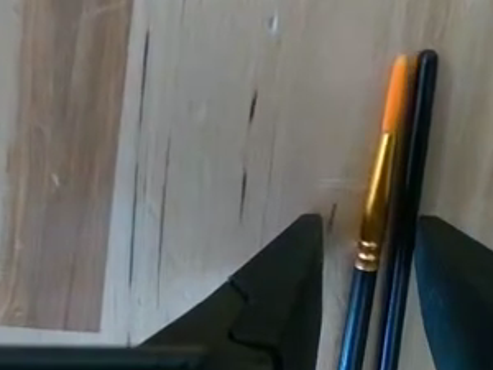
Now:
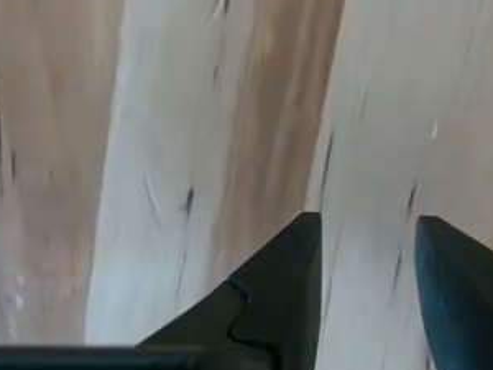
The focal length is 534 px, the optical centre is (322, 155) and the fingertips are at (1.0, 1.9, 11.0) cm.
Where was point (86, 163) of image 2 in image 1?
out of view
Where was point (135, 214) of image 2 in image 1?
out of view
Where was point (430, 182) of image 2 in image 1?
[274, 87]
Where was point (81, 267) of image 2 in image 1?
out of view
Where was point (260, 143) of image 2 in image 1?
[58, 44]
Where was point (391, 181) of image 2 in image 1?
[227, 89]
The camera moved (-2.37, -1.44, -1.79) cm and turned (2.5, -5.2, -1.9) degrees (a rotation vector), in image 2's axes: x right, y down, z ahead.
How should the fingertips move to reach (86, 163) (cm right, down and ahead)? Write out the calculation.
Same point in image 1: out of view, so can't triangulate
Depth by eye ≈ 11.3 cm
Right of the camera = (x - centre x) · depth / focal length = (86 - 322) · 11.3 / 534 = -5.0 cm
Down from the camera = (y - centre y) · depth / focal length = (163 - 155) · 11.3 / 534 = 0.2 cm
From the fingertips = (right, down, depth) - fingertips = (-5.0, 0.2, 11.3) - (1.0, 1.9, 11.0) = (-6.0, -1.7, 0.3) cm
Would closing now pinch that exact spot? no
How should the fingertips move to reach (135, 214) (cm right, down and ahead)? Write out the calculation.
Same point in image 1: out of view, so can't triangulate
Depth by eye ≈ 11.6 cm
Right of the camera = (x - centre x) · depth / focal length = (135 - 322) · 11.6 / 534 = -4.1 cm
Down from the camera = (y - centre y) · depth / focal length = (214 - 155) · 11.6 / 534 = 1.3 cm
From the fingertips = (right, down, depth) - fingertips = (-4.1, 1.3, 11.6) - (1.0, 1.9, 11.0) = (-5.1, -0.6, 0.6) cm
Would closing now pinch that exact spot? no
